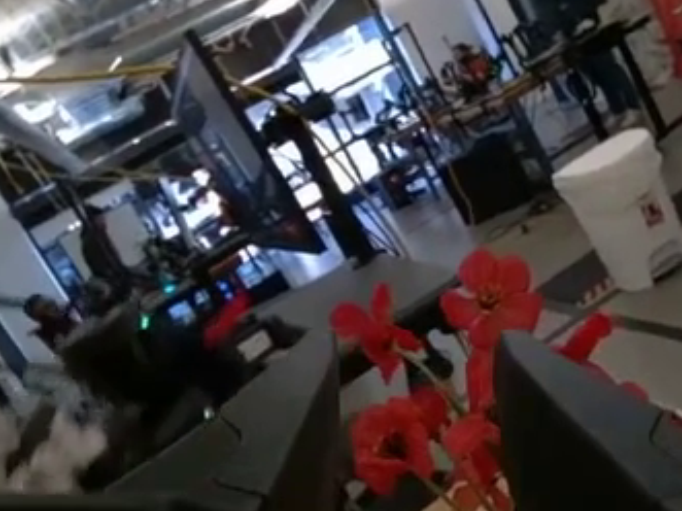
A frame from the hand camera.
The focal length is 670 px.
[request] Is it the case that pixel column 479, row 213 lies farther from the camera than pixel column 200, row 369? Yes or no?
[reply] Yes
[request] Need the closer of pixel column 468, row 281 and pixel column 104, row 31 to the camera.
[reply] Pixel column 468, row 281
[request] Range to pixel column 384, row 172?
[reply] 17.6 ft
